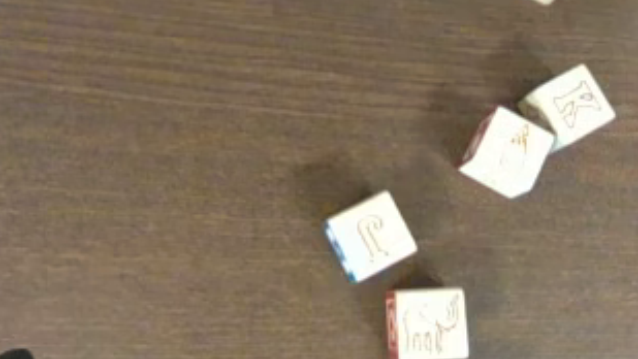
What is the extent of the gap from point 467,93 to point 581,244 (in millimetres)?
96

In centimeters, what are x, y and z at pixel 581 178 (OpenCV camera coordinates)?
(13.5, 0.0, 33.5)

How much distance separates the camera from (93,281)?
316mm

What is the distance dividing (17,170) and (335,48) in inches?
6.33

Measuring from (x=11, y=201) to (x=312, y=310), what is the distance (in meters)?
0.147

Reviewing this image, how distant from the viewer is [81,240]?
31.9 centimetres

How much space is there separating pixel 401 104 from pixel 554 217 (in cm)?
9.6

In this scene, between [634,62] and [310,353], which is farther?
[634,62]

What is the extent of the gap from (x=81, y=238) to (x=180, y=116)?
0.072 metres

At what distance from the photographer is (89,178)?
323 millimetres

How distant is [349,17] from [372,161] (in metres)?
0.077

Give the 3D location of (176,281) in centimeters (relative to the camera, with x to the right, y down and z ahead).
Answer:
(-6.4, 4.7, 31.8)

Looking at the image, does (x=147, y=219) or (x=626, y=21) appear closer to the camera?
(x=147, y=219)

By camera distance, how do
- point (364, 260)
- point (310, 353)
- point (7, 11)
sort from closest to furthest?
point (364, 260) → point (310, 353) → point (7, 11)

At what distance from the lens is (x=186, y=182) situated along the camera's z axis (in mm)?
325

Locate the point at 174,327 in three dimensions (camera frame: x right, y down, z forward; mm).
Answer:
(-65, 67, 314)

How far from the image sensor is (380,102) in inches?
13.26

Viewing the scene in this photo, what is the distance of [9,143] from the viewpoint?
1.065ft

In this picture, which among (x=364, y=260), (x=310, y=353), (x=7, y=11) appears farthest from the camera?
(x=7, y=11)

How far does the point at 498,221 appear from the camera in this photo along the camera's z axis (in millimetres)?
329

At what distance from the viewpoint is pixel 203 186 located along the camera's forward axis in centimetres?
32.5

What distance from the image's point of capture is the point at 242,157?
0.329m
